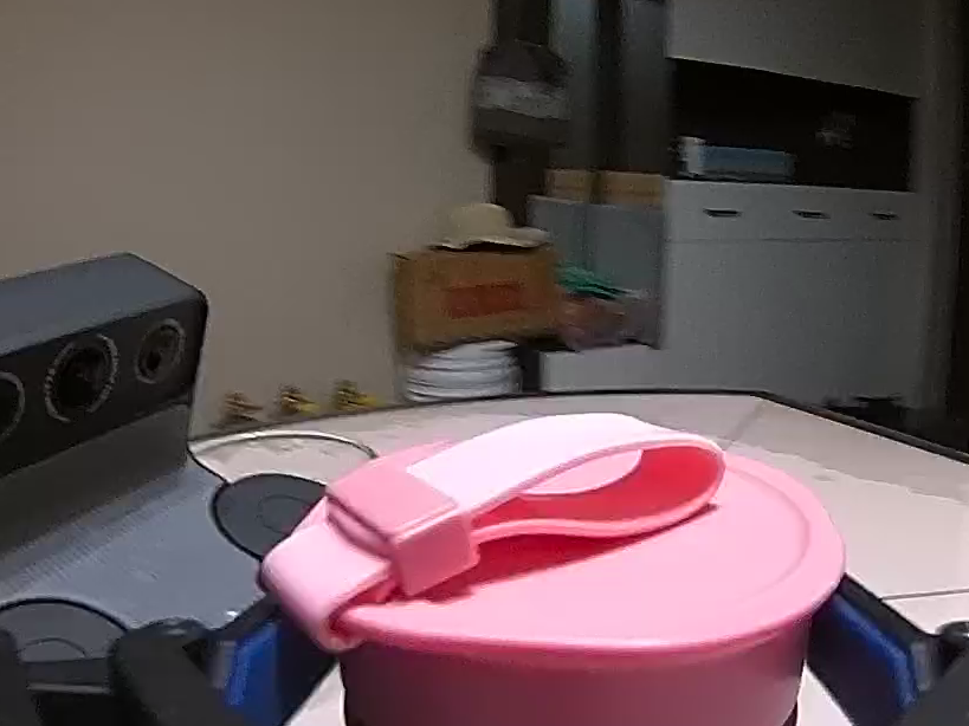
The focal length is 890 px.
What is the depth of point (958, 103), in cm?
293.4
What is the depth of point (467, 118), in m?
2.49
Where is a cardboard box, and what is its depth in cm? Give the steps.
Pixel: (450, 297)
Edge pixels: (473, 251), (478, 339)
Apparent size = √((478 − 473)² + (339 − 251)²) = 88 px
True size ≈ 23.0 cm
Distance from the camera = focal length × true size / apparent size = 890 × 23.0 / 88 = 232.6 cm
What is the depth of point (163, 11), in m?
2.00
